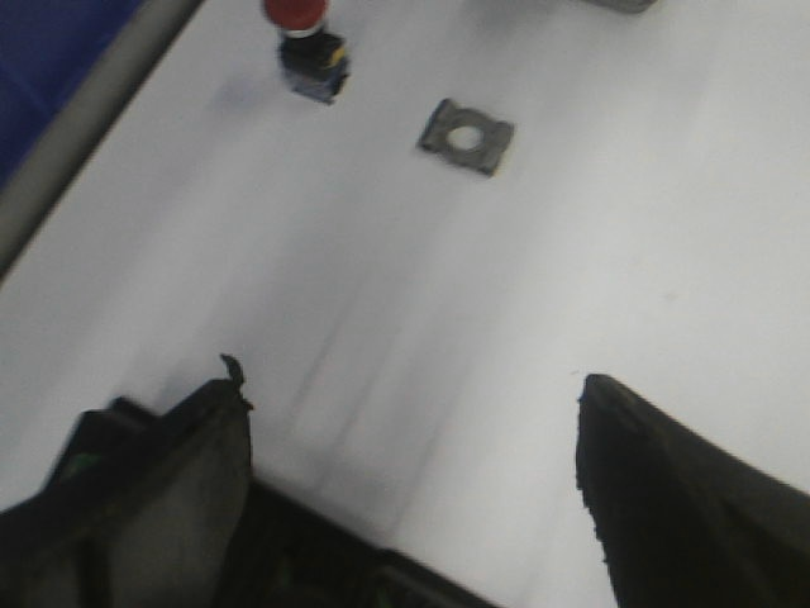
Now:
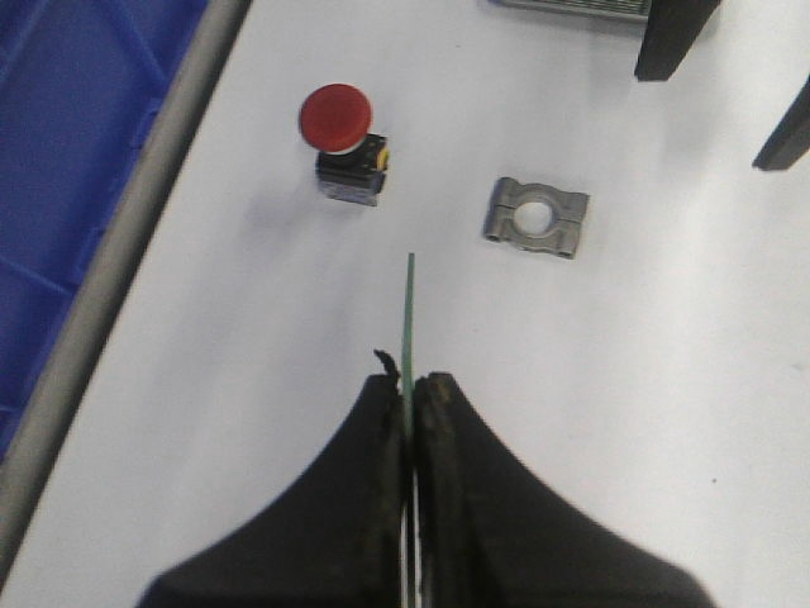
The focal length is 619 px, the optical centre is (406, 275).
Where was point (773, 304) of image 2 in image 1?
[654, 241]
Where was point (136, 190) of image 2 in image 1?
[124, 50]
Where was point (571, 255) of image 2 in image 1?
[490, 173]
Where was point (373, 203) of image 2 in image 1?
[330, 102]
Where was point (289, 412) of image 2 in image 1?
[216, 259]
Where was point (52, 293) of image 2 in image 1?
[36, 113]
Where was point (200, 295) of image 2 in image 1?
[162, 152]
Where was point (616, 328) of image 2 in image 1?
[514, 239]
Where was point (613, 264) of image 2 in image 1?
[524, 186]
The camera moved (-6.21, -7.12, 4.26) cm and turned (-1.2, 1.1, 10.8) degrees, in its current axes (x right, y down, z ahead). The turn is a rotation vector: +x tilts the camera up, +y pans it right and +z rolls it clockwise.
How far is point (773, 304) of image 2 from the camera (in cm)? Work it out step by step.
Same point in image 1: (654, 241)
Lens distortion: small
Without the rotation = (654, 241) rotated by (1.2, -1.1, -10.8) degrees = (629, 184)
Parallax in x = 629 - 773 = -144 px
Pixels from centre = 629 - 406 = 223 px
Depth = (focal length * move right - pixels from centre * move ahead) / parallax = (619 * (-6.21) - 223 * 4.26) / (-144) = (-3843.99 - 949.98) / (-144) = -4793.97 / (-144) = 33.3 cm
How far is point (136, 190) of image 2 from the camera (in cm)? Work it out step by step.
Same point in image 1: (124, 50)
Lens distortion: small
Without the rotation = (124, 50) rotated by (1.2, -1.1, -10.8) degrees = (68, 92)
Parallax in y = 92 - 190 = -98 px
Pixels from centre = 92 - 275 = -183 px
Depth = (focal length * move down - pixels from centre * move ahead) / parallax = (619 * (-7.12) - (-183) * 4.26) / (-98) = (-4407.28 - (-779.58)) / (-98) = -3627.7 / (-98) = 37.0 cm
